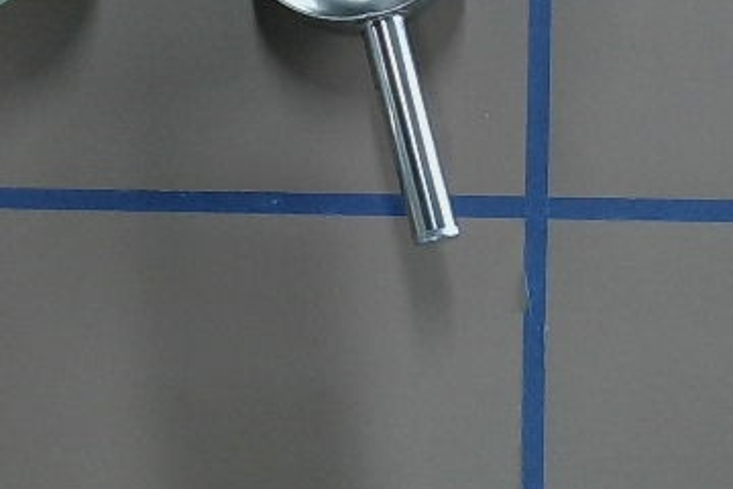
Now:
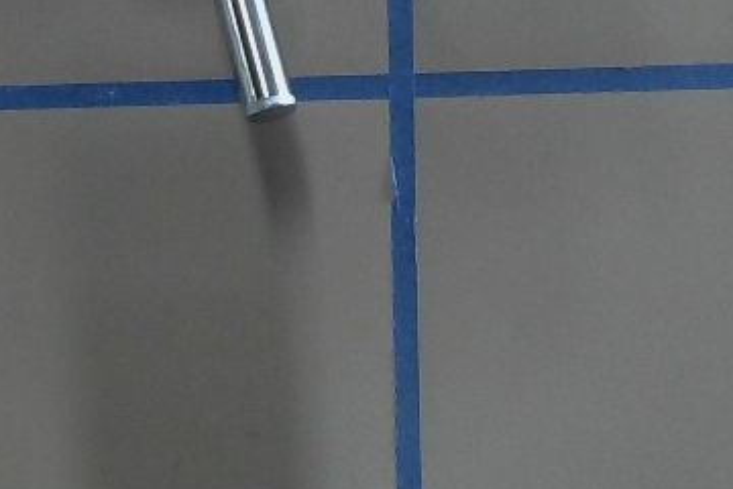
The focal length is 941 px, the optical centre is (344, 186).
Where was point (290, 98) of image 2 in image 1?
[454, 229]
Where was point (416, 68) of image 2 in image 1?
[550, 192]
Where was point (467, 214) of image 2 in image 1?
[592, 326]
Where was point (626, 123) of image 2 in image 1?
out of view
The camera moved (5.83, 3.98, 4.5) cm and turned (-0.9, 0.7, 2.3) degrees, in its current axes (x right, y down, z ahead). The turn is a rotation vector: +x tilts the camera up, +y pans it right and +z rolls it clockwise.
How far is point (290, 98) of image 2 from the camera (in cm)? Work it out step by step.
Match in image 1: (454, 229)
Lens distortion: small
With the camera's turn undone = (454, 229) rotated by (0.9, -0.7, -2.3) degrees = (444, 210)
Shift in x = 444 - 290 = 154 px
Pixels from centre = 444 - 344 = 100 px
Depth = (focal length * move right - pixels from centre * move ahead) / shift = (941 * 5.83 - 100 * 4.5) / 154 = (5486.03 - 450) / 154 = 5036.03 / 154 = 32.7 cm
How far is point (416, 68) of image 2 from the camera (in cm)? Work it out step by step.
Match in image 1: (550, 192)
Lens distortion: small
With the camera's turn undone = (550, 192) rotated by (0.9, -0.7, -2.3) degrees = (538, 169)
Shift in x = 538 - 416 = 122 px
Pixels from centre = 538 - 344 = 194 px
Depth = (focal length * move right - pixels from centre * move ahead) / shift = (941 * 5.83 - 194 * 4.5) / 122 = (5486.03 - 873) / 122 = 4613.03 / 122 = 37.8 cm
